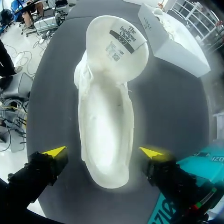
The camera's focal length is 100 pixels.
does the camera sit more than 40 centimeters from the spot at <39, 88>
no
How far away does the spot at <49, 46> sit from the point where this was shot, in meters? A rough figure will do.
0.22 meters
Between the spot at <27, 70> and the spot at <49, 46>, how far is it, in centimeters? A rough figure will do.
122 centimeters
